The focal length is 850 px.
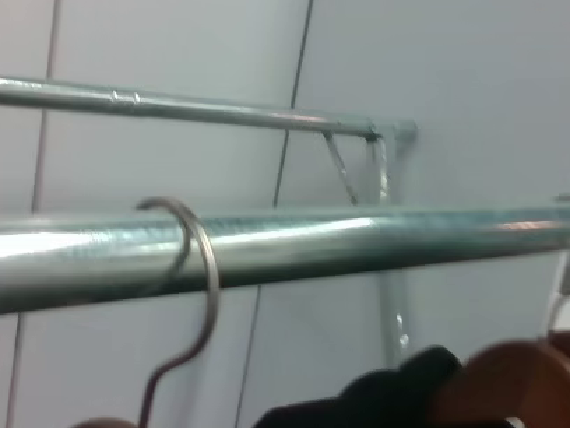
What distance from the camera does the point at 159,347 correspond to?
1.134 metres

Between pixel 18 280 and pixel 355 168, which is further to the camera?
pixel 355 168

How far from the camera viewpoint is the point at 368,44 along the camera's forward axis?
3.721ft

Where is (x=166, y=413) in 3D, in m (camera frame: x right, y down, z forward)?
(-0.164, 0.278, 1.182)

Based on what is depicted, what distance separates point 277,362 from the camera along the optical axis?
1257 mm

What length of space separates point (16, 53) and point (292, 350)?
0.594m

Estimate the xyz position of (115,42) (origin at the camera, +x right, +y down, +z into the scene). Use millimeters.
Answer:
(-187, -189, 942)

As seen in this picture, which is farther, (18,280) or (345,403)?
(345,403)

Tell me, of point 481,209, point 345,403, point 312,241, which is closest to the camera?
point 312,241

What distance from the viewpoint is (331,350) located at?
3.868ft

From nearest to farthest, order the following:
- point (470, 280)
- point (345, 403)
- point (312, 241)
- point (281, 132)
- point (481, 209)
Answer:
point (312, 241) < point (481, 209) < point (345, 403) < point (470, 280) < point (281, 132)

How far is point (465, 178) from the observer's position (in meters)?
1.051

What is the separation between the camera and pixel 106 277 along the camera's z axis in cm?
23.6

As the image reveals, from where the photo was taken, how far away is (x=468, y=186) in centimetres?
104.9

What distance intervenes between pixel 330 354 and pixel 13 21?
24.06 inches

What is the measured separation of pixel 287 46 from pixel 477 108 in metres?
0.281

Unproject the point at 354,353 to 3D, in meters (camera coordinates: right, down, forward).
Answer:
(0.093, 0.187, 1.150)

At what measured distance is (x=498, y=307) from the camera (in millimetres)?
1000

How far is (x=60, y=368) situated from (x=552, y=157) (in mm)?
618

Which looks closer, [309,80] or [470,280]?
[470,280]

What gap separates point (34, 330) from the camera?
96.4cm

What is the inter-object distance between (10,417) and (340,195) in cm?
50.5

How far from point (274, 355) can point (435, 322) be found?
0.978ft
